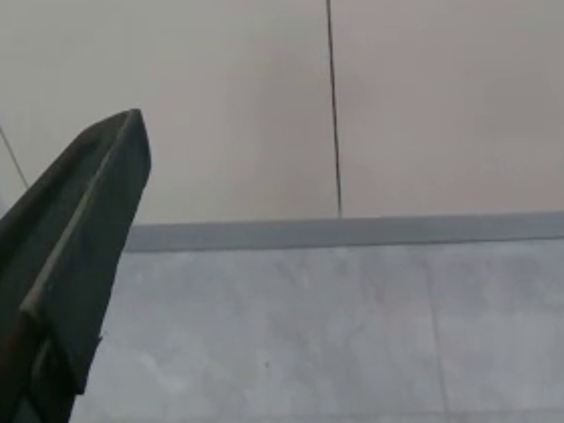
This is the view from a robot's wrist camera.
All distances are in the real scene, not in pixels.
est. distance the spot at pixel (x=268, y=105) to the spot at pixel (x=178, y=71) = 4.5 inches
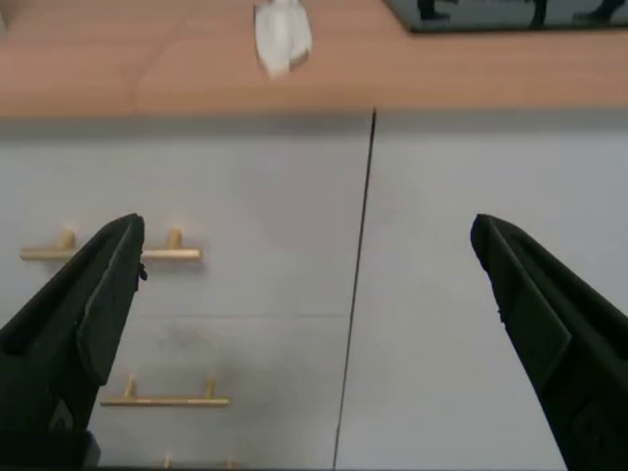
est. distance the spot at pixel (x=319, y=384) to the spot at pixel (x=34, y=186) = 15.5 inches
